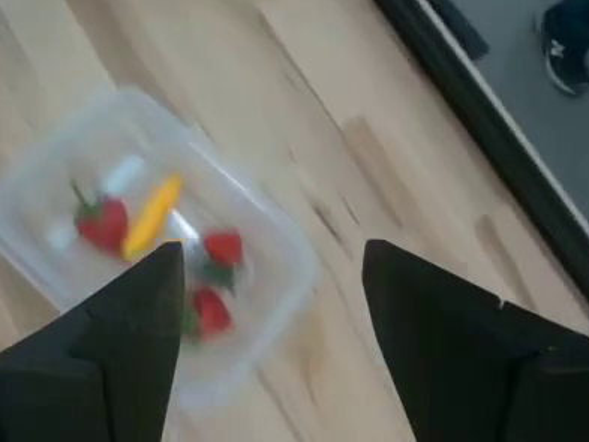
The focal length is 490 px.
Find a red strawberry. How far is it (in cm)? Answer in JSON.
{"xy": [99, 218], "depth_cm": 29.8}
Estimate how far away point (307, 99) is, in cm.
37.7
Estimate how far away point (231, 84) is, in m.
0.369
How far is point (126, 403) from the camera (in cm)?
6.6
